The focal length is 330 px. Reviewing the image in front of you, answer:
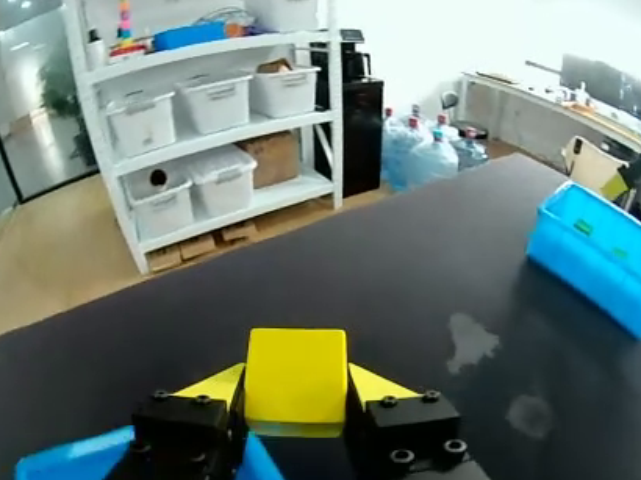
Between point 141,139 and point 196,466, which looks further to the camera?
point 141,139

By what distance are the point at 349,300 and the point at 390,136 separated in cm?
173.9

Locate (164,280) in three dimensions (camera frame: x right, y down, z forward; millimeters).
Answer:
(-182, 48, 353)

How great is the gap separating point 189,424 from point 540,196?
66.5 cm

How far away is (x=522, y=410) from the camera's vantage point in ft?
0.72

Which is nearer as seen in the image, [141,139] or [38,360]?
[38,360]

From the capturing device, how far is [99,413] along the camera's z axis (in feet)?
0.69

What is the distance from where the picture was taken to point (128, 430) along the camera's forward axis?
152 mm

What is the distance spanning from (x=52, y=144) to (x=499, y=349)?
3283 millimetres

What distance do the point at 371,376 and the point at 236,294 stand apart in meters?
0.25

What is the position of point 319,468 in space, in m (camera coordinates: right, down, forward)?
(0.003, 0.165, 0.197)

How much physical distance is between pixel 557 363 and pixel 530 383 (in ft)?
0.15

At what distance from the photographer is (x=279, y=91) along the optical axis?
1373 millimetres

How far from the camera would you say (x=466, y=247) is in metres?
0.41

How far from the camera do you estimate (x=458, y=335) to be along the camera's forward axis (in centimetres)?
29.3

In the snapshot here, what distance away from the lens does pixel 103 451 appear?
0.14 meters

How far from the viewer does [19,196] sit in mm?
2105

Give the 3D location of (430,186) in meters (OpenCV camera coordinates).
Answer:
(0.191, -0.091, 0.542)

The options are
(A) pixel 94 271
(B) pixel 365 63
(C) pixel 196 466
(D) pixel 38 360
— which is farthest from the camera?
(B) pixel 365 63

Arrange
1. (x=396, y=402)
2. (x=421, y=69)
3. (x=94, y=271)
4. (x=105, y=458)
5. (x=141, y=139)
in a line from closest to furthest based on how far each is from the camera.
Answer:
1. (x=396, y=402)
2. (x=105, y=458)
3. (x=141, y=139)
4. (x=94, y=271)
5. (x=421, y=69)

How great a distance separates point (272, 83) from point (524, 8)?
299.9cm

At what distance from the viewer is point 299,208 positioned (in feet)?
6.04

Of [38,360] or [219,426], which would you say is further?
[38,360]
